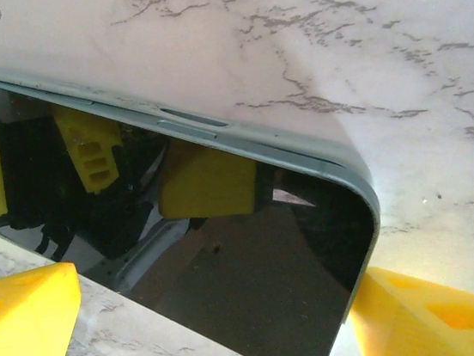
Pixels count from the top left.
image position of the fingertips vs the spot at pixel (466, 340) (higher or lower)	higher
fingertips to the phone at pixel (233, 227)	16mm
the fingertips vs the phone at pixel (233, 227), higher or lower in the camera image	lower
